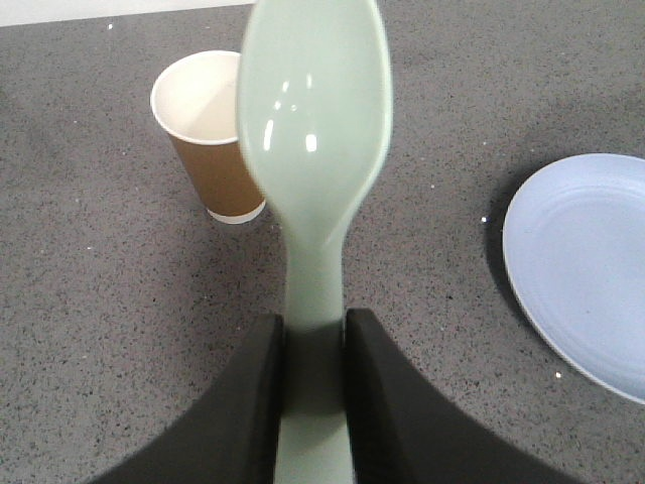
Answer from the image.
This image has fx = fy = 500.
Say the depth of the point at column 416, row 457. Measure in mm. Tell me briefly.
Estimated at 64 mm.
How far off is the mint plastic spoon at pixel column 313, row 112 from whoever took this picture? Measure in mm. Tell me briefly.
126 mm.
Give me the range from the camera to the point at column 43, row 40. Measure in mm. Tell me briefly.
Roughly 545 mm from the viewpoint.
